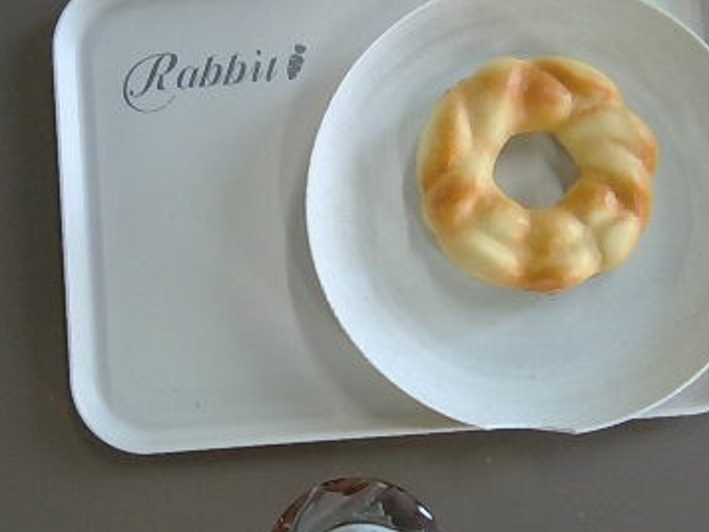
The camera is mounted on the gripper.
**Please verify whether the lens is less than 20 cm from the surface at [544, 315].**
No

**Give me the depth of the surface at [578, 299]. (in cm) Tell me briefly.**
The surface at [578, 299] lies at roughly 41.9 cm from the camera.

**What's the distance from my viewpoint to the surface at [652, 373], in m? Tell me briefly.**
In this image, the depth of the surface at [652, 373] is roughly 0.405 m.

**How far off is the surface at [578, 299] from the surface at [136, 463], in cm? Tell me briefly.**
The surface at [578, 299] lies at a distance from the surface at [136, 463] of about 21.4 cm.

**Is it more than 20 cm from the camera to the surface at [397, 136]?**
Yes

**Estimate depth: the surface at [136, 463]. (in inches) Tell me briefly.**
The surface at [136, 463] sits 16.4 in from the camera.

